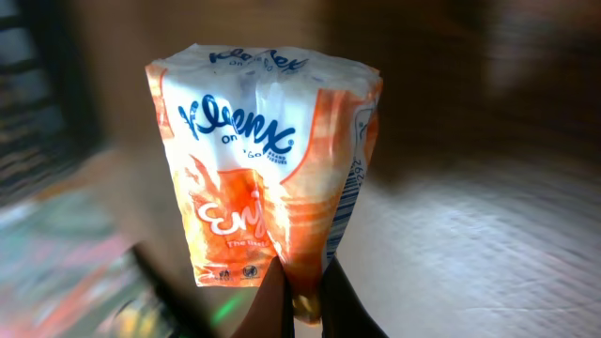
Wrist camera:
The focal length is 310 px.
Prompt: Which one is deeper in the image, the spot at 121,42 or the spot at 91,128?
Response: the spot at 91,128

Prompt: What depth does the camera see the spot at 120,287 at? Give it in mm. Roughly is fine. Don't use digits.
Response: nine hundred seventy millimetres

Prompt: please estimate depth for the spot at 186,112
Give it in mm. Roughly is fine. Don't use digits.
Response: seventy millimetres

Prompt: Relative to the camera, is the spot at 44,223 nearer than the spot at 208,77? (yes/no)
Response: no

